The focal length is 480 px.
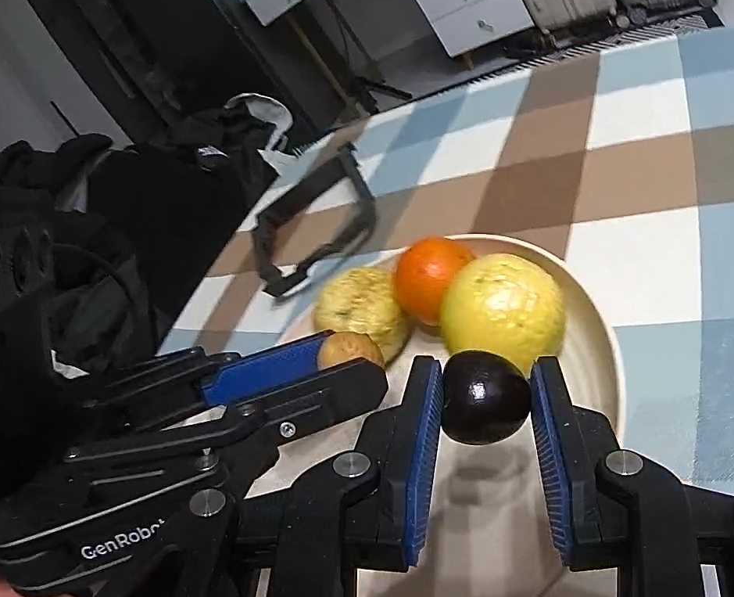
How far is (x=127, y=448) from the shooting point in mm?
115

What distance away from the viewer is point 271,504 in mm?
79

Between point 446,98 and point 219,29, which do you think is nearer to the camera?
point 446,98

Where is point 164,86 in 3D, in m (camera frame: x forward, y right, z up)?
(2.364, -1.211, 1.129)

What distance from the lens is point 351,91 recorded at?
87.32 inches

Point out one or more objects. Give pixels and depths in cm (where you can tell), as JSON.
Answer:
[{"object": "plate", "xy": [599, 342], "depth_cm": 15.3}, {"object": "green-yellow fruit", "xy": [505, 307], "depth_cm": 16.2}, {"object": "dark plum", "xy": [487, 398], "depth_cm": 11.1}, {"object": "kiwi", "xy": [349, 347]}]

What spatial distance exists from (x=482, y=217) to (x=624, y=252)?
0.099 meters

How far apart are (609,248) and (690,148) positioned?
0.267 ft

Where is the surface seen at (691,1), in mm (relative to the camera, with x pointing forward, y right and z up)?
(1048, 982, 954)

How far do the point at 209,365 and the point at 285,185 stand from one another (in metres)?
0.386

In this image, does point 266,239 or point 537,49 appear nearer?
point 266,239

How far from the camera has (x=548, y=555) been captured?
0.133 meters

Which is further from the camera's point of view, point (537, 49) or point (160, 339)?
point (537, 49)

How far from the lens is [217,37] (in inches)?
72.97

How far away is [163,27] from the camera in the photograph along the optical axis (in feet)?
6.240

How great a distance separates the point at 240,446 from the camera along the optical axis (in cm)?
12.5

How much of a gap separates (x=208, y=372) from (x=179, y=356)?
15 millimetres

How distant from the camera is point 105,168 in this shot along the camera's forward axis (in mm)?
803
